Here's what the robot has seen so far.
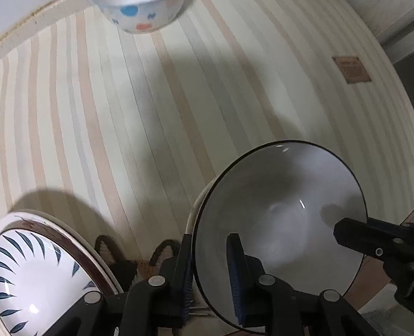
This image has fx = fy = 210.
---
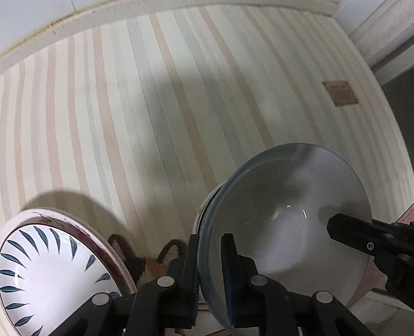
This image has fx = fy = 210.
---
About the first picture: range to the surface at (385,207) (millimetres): 210
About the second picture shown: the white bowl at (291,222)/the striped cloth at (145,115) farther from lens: striped cloth
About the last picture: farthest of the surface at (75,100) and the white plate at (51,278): surface at (75,100)
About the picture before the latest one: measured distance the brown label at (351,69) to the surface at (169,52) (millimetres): 269
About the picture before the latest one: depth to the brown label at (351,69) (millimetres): 246
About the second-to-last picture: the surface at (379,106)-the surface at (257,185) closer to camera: surface at (257,185)
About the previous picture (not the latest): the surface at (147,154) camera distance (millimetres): 195
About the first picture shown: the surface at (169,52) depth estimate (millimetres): 219
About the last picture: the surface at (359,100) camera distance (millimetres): 306
